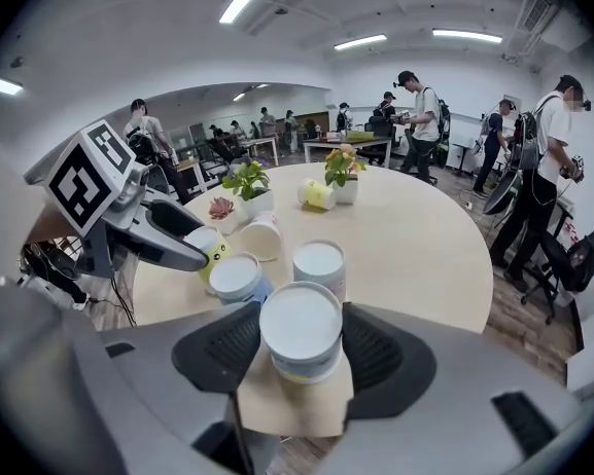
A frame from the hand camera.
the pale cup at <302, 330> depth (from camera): 8.6 centimetres
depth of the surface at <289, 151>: 478.6 centimetres
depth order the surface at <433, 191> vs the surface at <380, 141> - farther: The surface at <380, 141>
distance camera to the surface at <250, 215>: 37.1 centimetres
